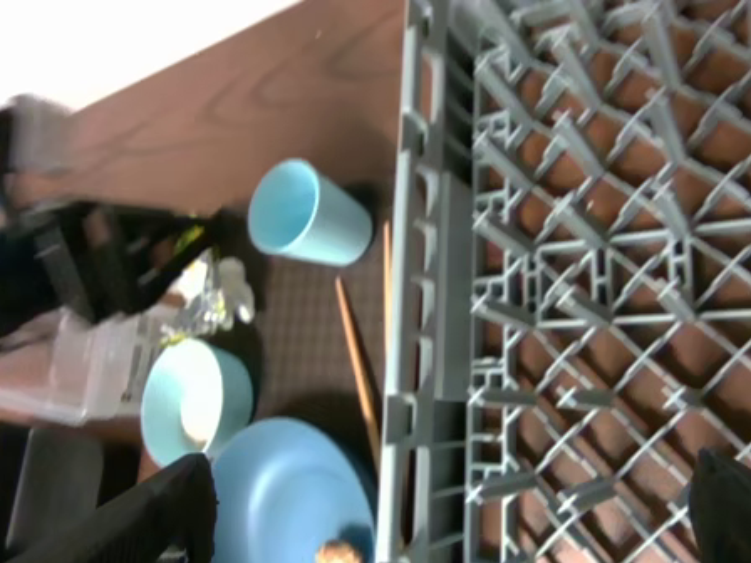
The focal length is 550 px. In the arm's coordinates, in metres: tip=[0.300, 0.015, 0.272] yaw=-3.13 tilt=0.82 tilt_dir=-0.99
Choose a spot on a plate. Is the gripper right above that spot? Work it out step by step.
Plate: pixel (292, 485)
Spot straight below the gripper: (684, 451)
Gap right in the image ≈ -0.317 m
Gap up in the image ≈ -0.037 m
Image right, in the arm's axes = (cos(yaw), sin(yaw)) = (cos(-3.13), sin(-3.13)) = (-1.000, -0.012)
Image up, in the arm's axes = (-sin(yaw), cos(yaw)) = (0.012, -1.000)
Move = gap right × image right + gap up × image up = -0.317 × (-1.000, -0.012) + (-0.037) × (0.012, -1.000) = (0.317, 0.041) m
Goal = tip + move = (0.300, 0.015) + (0.317, 0.041) = (0.617, 0.056) m
Length of the move = √(0.317² + 0.041²) = 0.320 m
Lined up (within 0.02 m)? 0.320 ≥ 0.02, so no
